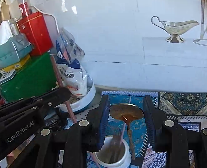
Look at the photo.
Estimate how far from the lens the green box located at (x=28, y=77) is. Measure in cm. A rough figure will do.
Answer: 47 centimetres
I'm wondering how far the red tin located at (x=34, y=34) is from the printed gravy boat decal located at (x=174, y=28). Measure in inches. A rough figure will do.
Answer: 21 inches
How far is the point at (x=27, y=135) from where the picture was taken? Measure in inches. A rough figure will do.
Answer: 3 inches
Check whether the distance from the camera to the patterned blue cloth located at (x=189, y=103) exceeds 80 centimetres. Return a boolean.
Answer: false
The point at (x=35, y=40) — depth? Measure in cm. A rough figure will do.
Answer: 48 centimetres
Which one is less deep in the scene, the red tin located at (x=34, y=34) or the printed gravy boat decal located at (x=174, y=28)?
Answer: the printed gravy boat decal
